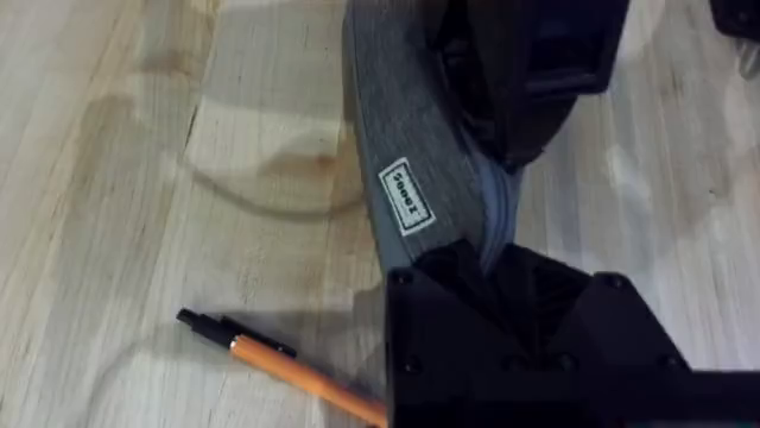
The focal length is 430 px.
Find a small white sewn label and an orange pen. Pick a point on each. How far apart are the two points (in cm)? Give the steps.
Small white sewn label: pixel (416, 215), depth: about 20.4 cm
Orange pen: pixel (267, 354), depth: about 22.0 cm
Gap across the image: about 10.2 cm
Depth gap = 22.0 - 20.4 = 1.6 cm
Straight-line distance = sqrt(gap across the image^2 + depth gap^2) = sqrt(10.2^2 + 1.6^2) = 10.3 cm
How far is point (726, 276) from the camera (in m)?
0.278
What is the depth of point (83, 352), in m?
0.219
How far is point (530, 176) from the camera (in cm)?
28.4
